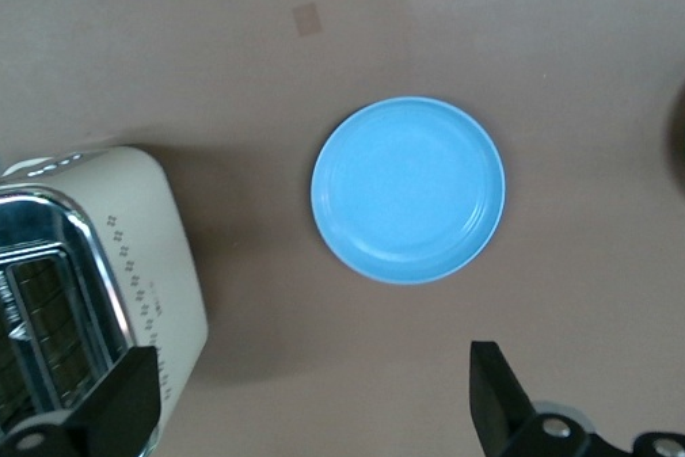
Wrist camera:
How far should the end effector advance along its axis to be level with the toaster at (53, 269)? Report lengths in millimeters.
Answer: It's 231 mm.
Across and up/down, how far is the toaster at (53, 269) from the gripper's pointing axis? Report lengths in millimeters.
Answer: You'd move 218 mm to the left and 45 mm down.
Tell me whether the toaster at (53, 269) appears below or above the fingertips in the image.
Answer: The toaster at (53, 269) appears above the fingertips in the image.
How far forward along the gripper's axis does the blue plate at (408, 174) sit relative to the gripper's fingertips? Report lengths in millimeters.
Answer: Approximately 388 mm.
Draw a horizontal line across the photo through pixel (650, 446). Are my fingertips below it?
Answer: No.
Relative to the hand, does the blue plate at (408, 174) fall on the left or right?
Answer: The blue plate at (408, 174)? right.
